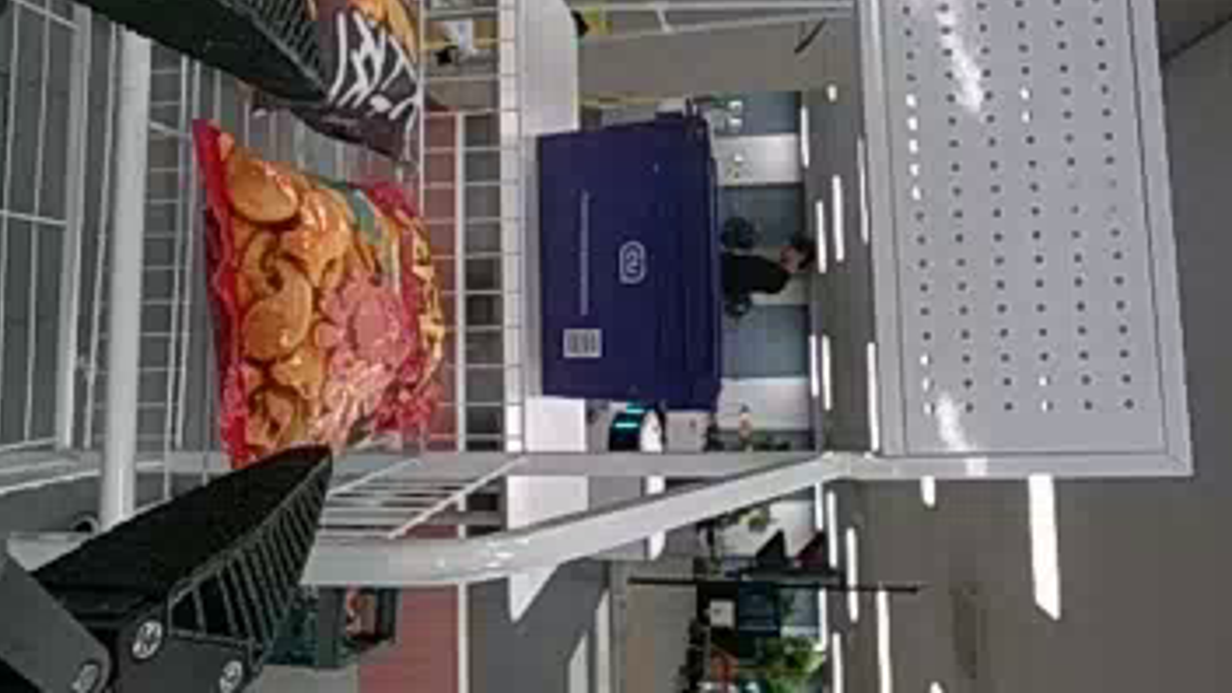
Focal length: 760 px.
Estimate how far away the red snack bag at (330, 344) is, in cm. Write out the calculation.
Physical span ≈ 12.8 cm
Endpoints: (315, 176), (340, 448)
Span in the image = √((340 - 315)² + (448 - 176)²) = 273 px
Depth = focal length · physical span / span in the image = 760 · 12.8 / 273 = 35.6 cm
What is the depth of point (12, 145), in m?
0.511
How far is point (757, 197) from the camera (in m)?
7.148
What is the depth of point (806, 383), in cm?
787.5
